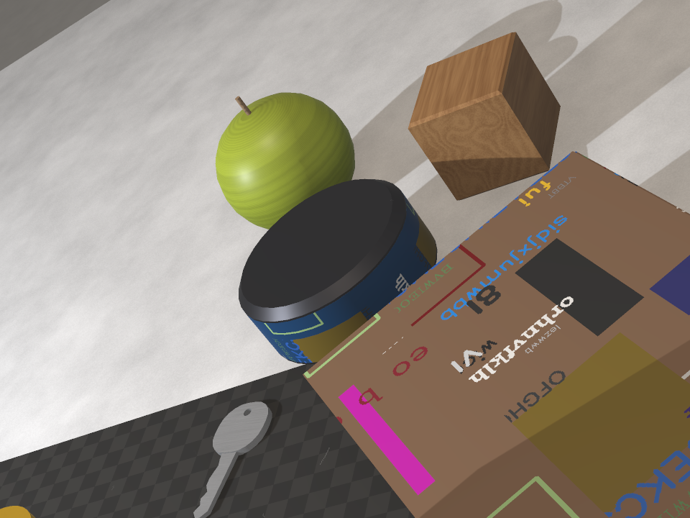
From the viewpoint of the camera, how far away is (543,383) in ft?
1.454

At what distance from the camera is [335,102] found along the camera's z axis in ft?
2.496

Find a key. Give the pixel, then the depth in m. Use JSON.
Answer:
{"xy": [232, 445], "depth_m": 0.565}

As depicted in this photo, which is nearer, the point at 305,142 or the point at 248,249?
the point at 305,142

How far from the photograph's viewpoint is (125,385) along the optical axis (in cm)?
66.1

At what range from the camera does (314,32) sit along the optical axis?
0.851 metres

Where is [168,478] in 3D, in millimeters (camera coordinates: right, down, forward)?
(-75, 93, 579)

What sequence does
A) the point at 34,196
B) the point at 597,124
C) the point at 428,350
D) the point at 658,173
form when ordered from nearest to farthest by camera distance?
1. the point at 428,350
2. the point at 658,173
3. the point at 597,124
4. the point at 34,196

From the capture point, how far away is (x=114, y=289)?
744mm

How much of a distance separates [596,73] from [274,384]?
20.7 cm

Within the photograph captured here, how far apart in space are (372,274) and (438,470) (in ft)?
0.417

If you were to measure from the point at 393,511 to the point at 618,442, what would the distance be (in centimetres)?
10.8

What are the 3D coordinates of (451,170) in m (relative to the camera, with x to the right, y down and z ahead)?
(0.047, -0.039, 0.601)

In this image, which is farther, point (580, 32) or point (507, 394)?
point (580, 32)

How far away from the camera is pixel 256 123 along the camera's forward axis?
641 mm

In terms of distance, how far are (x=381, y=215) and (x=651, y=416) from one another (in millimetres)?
191

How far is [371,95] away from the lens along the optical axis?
742mm

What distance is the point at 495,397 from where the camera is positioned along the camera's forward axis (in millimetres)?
451
